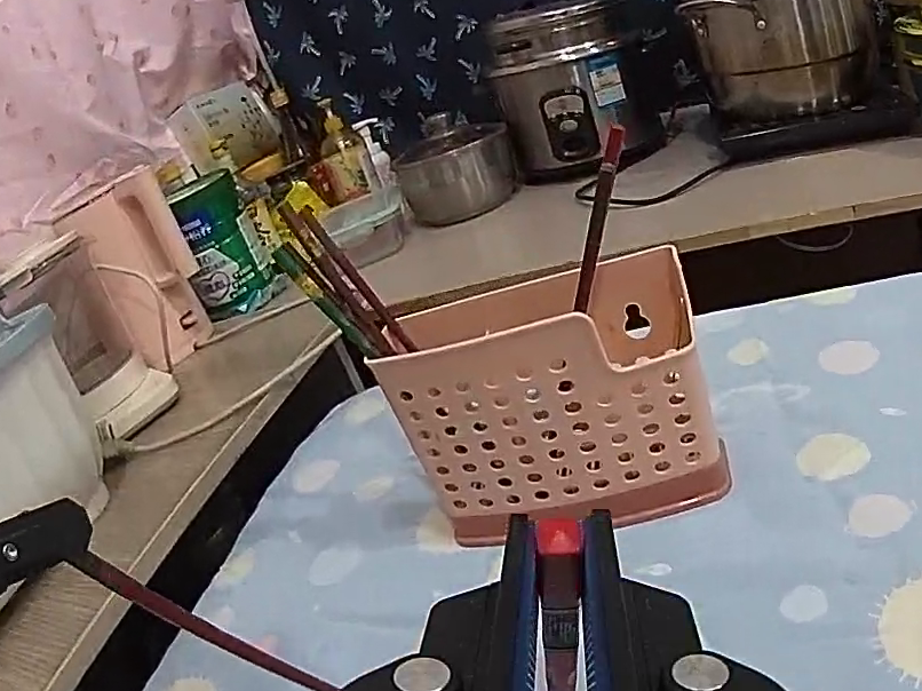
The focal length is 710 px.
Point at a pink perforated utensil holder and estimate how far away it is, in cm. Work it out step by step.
Pixel: (534, 406)
Edge pixels: (412, 445), (701, 370)
Size in the image = √((701 − 412)² + (445 − 370)²) = 299 px
Actual size ≈ 17.8 cm
Depth = focal length × actual size ÷ size in the image = 710 × 17.8 ÷ 299 = 42.3 cm
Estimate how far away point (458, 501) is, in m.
0.446
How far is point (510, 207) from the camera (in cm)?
101.9
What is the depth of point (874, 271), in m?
0.813
